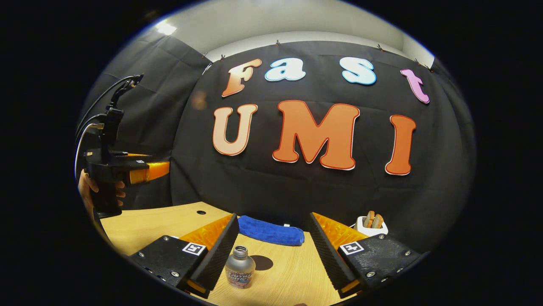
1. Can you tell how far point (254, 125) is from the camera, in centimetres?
It's about 55.6 cm away.
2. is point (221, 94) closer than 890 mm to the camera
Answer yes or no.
yes
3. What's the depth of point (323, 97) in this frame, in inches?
I'd estimate 18.0 in.
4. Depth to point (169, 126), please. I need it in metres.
Roughly 0.653 m.
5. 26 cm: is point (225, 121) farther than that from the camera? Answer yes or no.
yes
